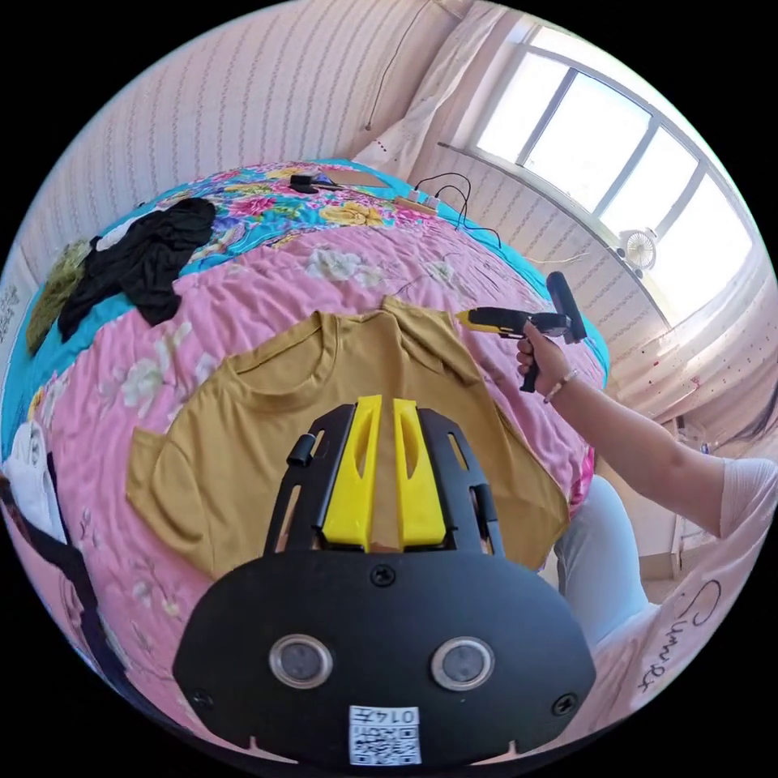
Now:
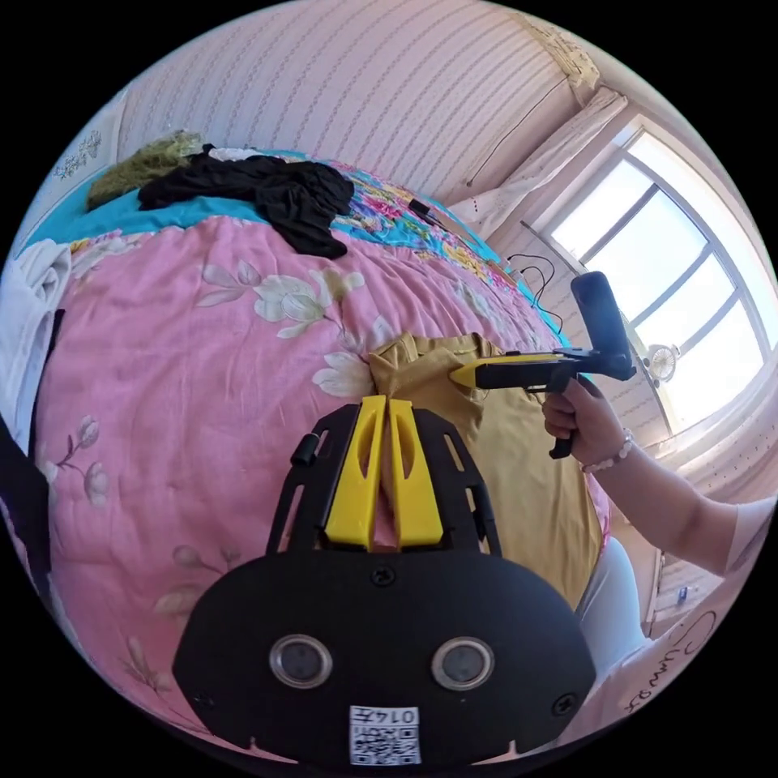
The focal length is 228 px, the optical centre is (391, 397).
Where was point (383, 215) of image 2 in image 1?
[250, 216]
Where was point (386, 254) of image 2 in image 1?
[233, 268]
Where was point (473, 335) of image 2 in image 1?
[315, 314]
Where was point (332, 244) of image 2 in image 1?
[171, 302]
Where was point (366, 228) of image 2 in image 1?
[220, 249]
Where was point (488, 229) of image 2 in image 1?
[406, 163]
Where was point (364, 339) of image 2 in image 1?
[191, 385]
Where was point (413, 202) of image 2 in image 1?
[293, 178]
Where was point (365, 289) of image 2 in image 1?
[192, 334]
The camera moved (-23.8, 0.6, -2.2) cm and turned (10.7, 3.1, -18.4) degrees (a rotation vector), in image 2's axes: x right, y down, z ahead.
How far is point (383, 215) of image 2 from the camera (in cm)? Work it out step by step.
Match in image 1: (250, 216)
Lens distortion: too large to triangulate
Depth by eye ≈ 54.4 cm
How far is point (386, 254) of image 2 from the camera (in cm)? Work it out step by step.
Match in image 1: (233, 268)
Lens distortion: too large to triangulate
Depth by eye ≈ 39.6 cm
